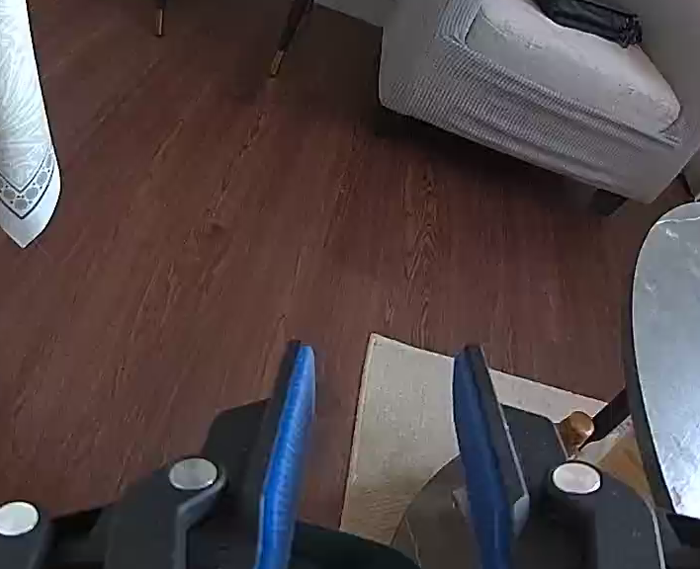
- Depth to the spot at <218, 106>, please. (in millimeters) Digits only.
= 1170
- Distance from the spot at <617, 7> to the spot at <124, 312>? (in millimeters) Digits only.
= 1154
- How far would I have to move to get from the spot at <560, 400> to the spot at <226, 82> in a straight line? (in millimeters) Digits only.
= 921
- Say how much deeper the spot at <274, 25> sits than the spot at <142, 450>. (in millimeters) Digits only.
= 763
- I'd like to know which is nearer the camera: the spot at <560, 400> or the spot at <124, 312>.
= spot at <124, 312>
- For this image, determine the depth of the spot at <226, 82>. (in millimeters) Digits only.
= 1237
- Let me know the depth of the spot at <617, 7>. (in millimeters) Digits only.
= 1138
